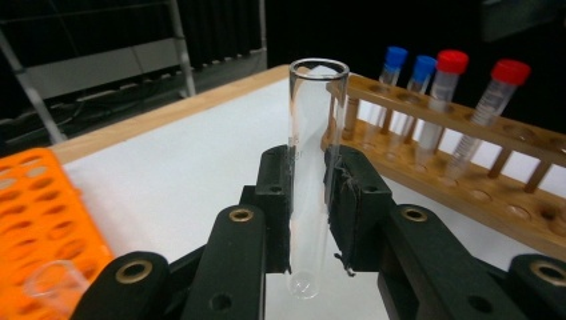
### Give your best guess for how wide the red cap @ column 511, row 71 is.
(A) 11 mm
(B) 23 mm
B

